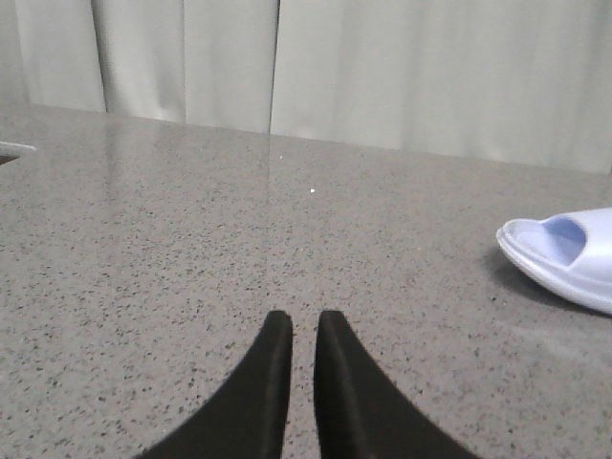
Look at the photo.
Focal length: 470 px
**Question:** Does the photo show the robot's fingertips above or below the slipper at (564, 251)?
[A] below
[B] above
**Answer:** A

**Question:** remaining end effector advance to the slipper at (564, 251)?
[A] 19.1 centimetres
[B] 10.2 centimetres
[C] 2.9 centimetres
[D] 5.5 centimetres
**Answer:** A

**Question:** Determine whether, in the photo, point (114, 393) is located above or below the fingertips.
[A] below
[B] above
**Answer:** A

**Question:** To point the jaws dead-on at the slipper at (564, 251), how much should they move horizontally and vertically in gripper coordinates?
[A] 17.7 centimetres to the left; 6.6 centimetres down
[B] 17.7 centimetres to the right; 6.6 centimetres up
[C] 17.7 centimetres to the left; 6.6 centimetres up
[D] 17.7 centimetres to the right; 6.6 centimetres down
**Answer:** D

